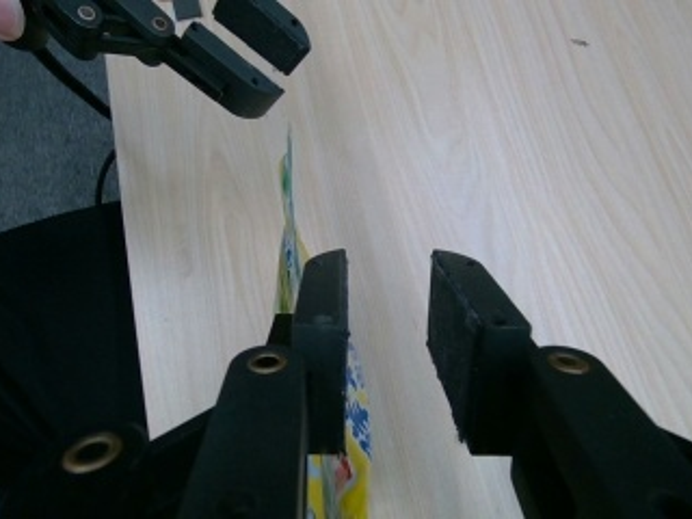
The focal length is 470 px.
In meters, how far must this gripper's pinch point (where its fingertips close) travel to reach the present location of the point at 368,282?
0.21

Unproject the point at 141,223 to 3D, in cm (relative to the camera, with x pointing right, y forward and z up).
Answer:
(-14.2, 32.6, 2.5)

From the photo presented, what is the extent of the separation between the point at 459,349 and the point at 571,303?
0.28 m

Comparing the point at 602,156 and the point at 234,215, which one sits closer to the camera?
the point at 234,215

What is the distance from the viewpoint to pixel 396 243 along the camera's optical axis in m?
0.33

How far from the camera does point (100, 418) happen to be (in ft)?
1.30

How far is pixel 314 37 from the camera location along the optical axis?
1.230 feet

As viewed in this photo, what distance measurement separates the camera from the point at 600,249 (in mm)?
341

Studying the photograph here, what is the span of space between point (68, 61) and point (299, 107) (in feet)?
3.37

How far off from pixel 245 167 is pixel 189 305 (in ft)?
0.35

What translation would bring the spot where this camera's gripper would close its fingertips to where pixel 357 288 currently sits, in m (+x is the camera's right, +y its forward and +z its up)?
(-0.001, 0.210, -0.013)

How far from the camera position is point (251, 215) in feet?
1.09

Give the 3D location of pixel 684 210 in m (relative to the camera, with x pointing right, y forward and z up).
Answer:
(0.258, 0.354, 0.037)

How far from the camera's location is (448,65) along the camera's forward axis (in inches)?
14.79

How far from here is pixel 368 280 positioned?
1.064 feet

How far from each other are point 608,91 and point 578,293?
0.17 meters

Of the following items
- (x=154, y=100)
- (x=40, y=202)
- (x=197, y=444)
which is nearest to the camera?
(x=197, y=444)

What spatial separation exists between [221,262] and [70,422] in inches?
8.01

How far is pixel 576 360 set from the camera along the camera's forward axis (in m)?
0.07

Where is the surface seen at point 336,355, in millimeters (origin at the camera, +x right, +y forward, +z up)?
(-2, 76, -16)

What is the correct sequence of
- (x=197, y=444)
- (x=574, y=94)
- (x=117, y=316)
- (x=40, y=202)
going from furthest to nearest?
(x=40, y=202) > (x=117, y=316) > (x=574, y=94) > (x=197, y=444)

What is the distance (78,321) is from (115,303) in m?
0.03

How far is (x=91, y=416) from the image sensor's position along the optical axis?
393mm

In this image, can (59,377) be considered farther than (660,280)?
Yes

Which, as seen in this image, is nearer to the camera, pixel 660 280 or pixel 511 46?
pixel 660 280

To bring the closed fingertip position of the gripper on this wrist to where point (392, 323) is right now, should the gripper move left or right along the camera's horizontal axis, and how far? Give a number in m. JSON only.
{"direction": "right", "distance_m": 0.022}

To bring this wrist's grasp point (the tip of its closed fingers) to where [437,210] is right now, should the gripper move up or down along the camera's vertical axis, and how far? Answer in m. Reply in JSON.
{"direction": "up", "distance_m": 0.042}
